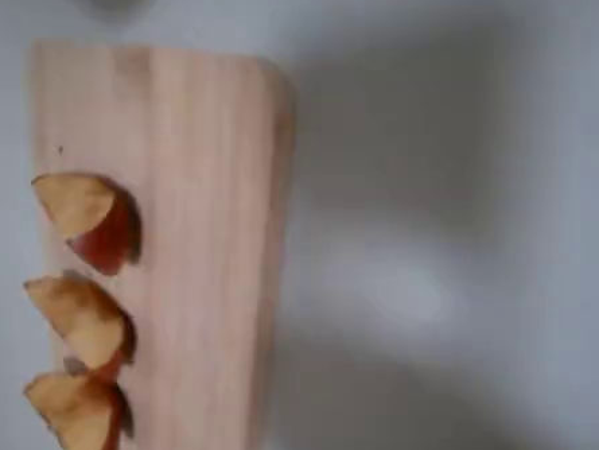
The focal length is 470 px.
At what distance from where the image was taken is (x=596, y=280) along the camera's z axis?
0.330 ft

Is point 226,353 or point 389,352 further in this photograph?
point 226,353

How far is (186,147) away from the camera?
0.148 m

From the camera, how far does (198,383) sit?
6.38 inches

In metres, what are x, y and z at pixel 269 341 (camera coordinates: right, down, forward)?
(-0.010, 0.039, 0.155)

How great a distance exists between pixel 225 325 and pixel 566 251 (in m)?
0.095

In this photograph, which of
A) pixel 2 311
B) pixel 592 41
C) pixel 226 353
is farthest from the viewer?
pixel 2 311

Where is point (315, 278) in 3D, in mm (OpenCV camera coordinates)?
(5, 16, 144)

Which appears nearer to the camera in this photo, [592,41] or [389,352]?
[592,41]

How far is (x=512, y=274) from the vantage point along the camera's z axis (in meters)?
0.110

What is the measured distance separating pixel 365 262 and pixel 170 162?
7.1cm

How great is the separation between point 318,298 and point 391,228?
0.033 metres

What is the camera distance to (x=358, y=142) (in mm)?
129

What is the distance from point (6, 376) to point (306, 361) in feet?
1.206

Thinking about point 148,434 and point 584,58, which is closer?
point 584,58

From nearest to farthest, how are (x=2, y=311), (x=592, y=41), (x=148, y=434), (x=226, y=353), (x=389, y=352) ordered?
(x=592, y=41)
(x=389, y=352)
(x=226, y=353)
(x=148, y=434)
(x=2, y=311)

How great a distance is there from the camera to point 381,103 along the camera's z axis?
0.124 metres

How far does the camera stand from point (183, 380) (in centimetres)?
16.7

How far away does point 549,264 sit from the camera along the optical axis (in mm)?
105

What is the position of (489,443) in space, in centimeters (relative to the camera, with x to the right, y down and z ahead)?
(4.7, 5.5, 11.7)

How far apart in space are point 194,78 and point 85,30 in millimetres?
96

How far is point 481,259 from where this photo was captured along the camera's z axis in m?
0.114
